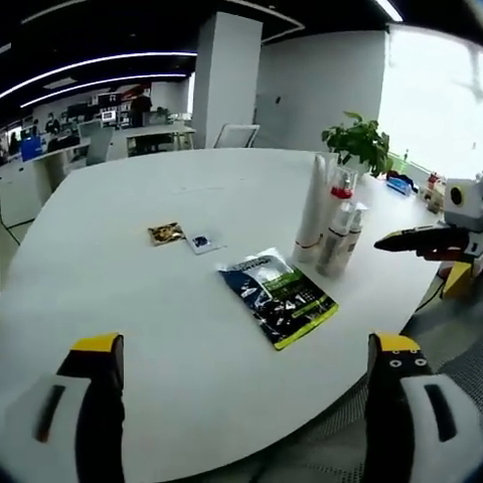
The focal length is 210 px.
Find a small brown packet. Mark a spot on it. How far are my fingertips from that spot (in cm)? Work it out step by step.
Where the fingertips would meet: at (236, 322), depth ≈ 12.4 cm
Small brown packet: at (167, 233), depth ≈ 39.8 cm
Ahead = object depth - fingertip depth = 39.8 - 12.4 = 27.4 cm
Right of the fingertips ≈ -14.0 cm
Down from the fingertips ≈ -6.4 cm
Distance = √(ahead² + right² + down²) = √(27.4² + (-14.0)² + (-6.4)²) = 31.4 cm
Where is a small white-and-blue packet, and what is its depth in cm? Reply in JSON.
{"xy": [203, 243], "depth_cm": 38.3}
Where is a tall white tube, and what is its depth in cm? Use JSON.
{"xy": [313, 206], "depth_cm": 30.2}
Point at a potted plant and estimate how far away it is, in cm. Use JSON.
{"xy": [359, 143], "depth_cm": 80.0}
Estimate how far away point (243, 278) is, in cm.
31.1
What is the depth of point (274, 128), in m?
3.205
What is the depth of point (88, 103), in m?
3.129
